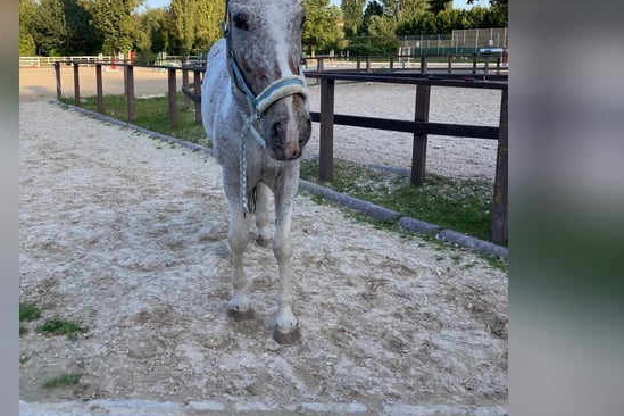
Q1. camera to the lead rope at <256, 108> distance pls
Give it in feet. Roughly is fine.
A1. Approx. 8 ft

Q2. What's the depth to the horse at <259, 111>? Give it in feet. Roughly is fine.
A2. Approx. 8 ft

